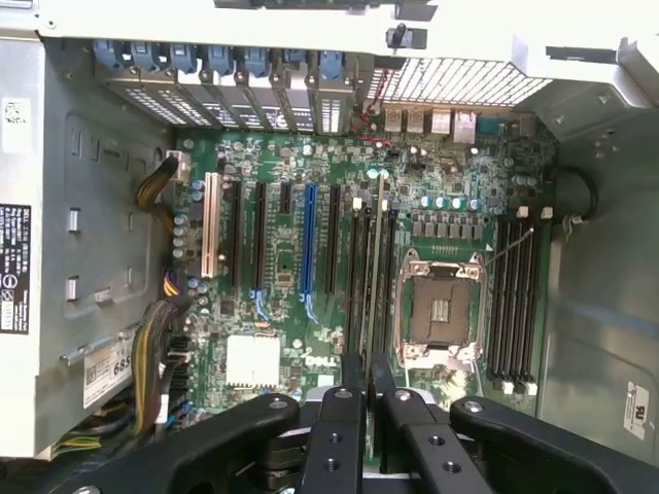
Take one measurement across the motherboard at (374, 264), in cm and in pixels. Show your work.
Actual size ≈ 31.8 cm
Endpoints: (174, 264), (547, 264)
Size in pixels = 547 - 174 = 373 px
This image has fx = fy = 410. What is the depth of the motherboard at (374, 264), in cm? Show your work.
Distance from the camera = focal length · actual size / size in pixels = 410 · 31.8 / 373 = 35.0 cm
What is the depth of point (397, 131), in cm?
32.2
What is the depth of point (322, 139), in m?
0.34
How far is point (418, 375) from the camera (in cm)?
34.8
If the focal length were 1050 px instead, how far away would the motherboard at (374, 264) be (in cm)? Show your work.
Distance from the camera = focal length · actual size / size in pixels = 1050 · 31.8 / 373 = 89.5 cm
